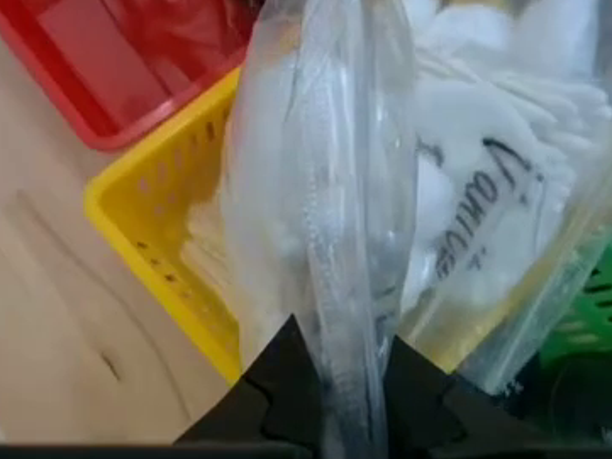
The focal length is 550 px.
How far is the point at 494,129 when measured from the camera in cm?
15.7

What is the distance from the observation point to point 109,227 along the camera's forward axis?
0.164 meters

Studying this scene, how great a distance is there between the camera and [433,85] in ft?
0.522

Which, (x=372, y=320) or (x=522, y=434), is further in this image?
(x=372, y=320)

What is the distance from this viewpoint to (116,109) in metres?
0.220

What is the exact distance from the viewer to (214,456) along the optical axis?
0.114 feet

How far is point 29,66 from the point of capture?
164 millimetres

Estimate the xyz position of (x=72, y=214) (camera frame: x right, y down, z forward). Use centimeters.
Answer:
(-9.2, -0.6, 21.3)

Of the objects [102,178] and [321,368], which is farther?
[102,178]

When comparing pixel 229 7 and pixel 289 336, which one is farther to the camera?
pixel 229 7

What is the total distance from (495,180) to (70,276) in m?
0.157

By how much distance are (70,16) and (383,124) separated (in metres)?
0.178

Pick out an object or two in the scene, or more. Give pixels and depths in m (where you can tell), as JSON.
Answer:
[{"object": "white sachet", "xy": [450, 254], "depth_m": 0.155}, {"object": "yellow tray", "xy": [182, 237]}]

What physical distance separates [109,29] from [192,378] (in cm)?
14.6

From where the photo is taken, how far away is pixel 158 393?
208 mm

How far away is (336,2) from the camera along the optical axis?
105 mm

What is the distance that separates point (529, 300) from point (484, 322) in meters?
0.018

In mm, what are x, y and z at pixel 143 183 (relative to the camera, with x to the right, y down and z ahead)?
(-52, -15, 175)
